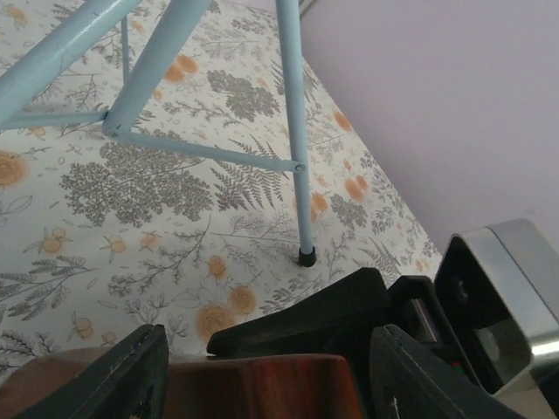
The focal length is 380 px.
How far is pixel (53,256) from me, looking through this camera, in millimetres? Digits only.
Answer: 257
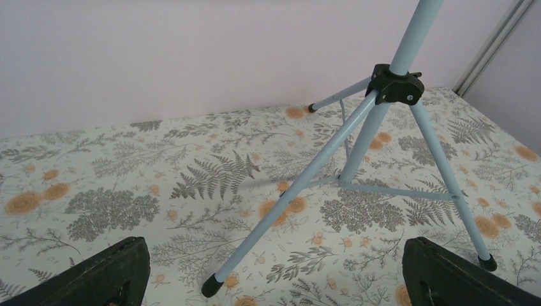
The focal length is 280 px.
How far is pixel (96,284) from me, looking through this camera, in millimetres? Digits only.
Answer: 69
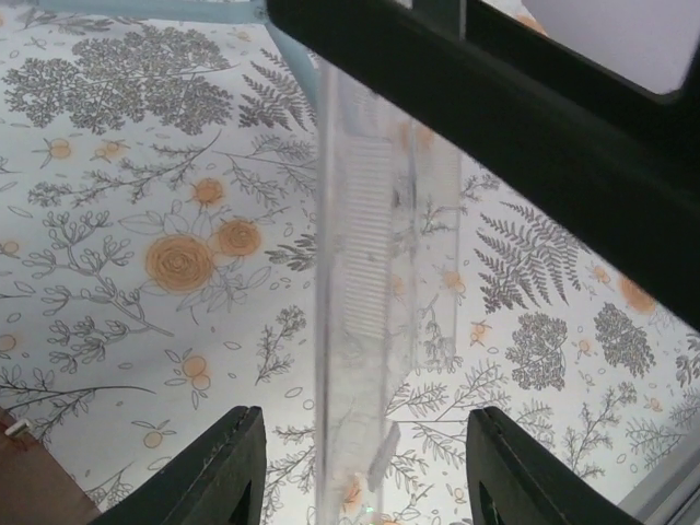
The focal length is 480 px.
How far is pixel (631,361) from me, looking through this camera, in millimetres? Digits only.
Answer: 378
